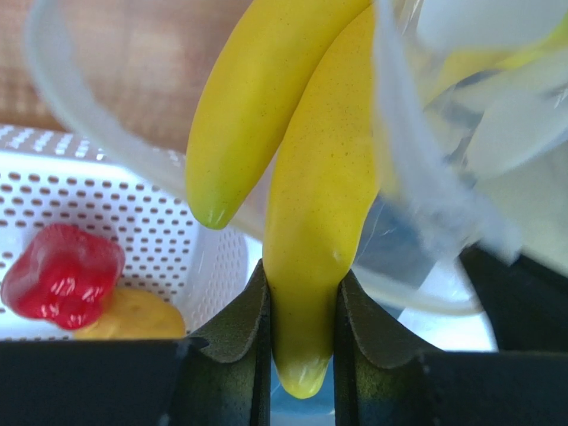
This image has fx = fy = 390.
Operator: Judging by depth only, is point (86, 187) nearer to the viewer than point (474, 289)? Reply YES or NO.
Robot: NO
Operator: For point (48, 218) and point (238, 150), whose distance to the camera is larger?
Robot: point (48, 218)
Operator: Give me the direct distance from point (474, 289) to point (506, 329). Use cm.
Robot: about 1.7 cm
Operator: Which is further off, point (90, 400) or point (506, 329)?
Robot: point (506, 329)
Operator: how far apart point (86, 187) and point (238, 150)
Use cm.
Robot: about 22.6 cm
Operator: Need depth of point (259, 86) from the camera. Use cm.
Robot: about 12.0 cm
